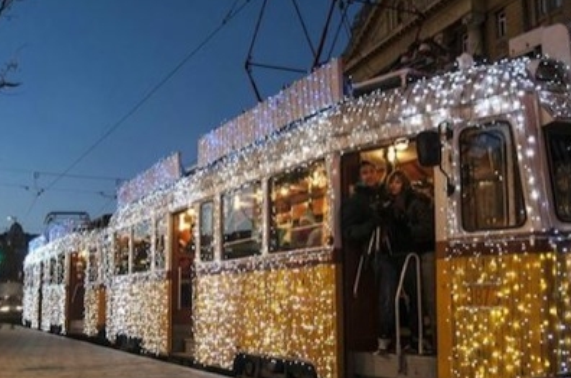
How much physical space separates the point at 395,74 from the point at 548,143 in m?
1.88

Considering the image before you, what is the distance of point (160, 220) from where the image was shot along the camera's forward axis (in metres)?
13.2

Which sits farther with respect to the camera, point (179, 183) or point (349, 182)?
point (179, 183)

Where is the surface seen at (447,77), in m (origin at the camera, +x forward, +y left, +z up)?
(6.63, -1.39, 0.96)

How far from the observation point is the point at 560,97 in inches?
243

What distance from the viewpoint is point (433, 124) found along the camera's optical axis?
6630 millimetres

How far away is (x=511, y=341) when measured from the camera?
5759mm

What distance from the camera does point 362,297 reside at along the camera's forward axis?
7647mm

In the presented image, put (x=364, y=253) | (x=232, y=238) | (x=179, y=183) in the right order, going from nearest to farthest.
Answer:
1. (x=364, y=253)
2. (x=232, y=238)
3. (x=179, y=183)

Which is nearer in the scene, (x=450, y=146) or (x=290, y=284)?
(x=450, y=146)

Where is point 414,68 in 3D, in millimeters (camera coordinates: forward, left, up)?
(7673, -1283, 1195)

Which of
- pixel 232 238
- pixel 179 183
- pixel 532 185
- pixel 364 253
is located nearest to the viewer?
pixel 532 185

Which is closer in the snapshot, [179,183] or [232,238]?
[232,238]

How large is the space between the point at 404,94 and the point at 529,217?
179 centimetres

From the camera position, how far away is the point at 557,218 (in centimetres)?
583

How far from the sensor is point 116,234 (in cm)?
1645

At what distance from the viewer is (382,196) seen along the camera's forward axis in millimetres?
7571

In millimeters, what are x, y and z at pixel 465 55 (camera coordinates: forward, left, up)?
(6830, -1589, 1179)

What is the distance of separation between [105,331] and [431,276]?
11.3 meters

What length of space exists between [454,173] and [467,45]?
3284cm

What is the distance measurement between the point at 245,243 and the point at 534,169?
173 inches

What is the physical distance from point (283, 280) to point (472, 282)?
2789 millimetres

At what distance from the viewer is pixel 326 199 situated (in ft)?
25.7
